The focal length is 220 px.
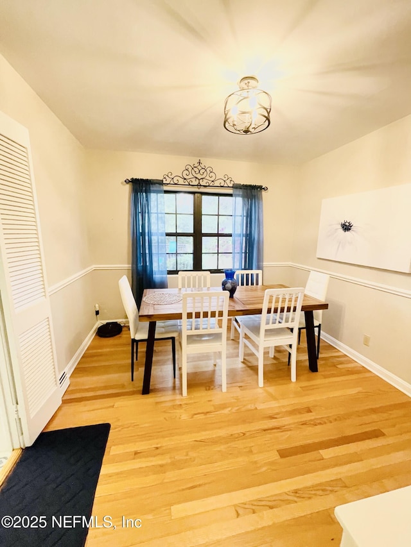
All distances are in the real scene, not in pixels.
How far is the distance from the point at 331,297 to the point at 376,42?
248cm

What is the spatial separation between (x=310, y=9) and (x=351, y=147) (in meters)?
1.94

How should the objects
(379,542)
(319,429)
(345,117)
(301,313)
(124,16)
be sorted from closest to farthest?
(379,542) < (124,16) < (319,429) < (345,117) < (301,313)

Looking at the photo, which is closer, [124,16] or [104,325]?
[124,16]

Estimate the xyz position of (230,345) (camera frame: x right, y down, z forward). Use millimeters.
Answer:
(330, 944, 2861)

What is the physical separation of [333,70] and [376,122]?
1.06 meters

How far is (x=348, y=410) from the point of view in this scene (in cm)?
187

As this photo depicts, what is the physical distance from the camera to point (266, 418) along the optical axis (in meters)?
1.77

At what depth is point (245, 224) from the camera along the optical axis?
3.45 m

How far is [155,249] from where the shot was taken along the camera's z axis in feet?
10.6

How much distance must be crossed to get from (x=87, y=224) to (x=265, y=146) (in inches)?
102

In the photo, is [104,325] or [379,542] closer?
[379,542]

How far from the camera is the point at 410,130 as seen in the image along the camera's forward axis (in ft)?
6.58

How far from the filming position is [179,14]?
3.70 feet

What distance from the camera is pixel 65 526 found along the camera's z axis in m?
1.10

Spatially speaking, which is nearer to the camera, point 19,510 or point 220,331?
point 19,510

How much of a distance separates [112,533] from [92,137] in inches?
134

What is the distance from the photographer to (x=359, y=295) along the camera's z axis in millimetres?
2549

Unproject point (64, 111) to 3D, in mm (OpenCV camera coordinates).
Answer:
(-1319, -1515, 2059)

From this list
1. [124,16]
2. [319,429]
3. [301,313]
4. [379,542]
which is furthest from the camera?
[301,313]

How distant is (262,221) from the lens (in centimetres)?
350

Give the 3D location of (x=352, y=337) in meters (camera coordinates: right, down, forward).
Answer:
(1.77, 0.77, 2.65)

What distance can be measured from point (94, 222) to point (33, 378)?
7.20ft
